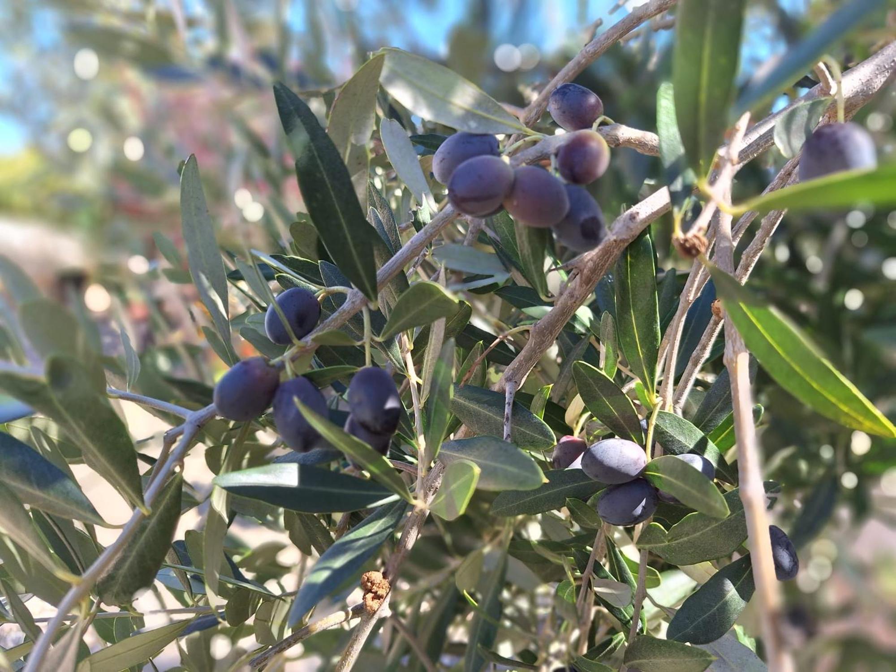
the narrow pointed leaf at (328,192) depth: 296 mm.
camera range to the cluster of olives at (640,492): 317 mm.
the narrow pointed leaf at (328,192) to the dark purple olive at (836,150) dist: 135 mm.
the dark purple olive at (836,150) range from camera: 260 mm.
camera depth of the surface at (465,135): 308 mm.
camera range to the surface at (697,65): 254 mm.
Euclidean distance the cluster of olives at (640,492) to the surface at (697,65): 129 mm.
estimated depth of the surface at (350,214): 298 mm.
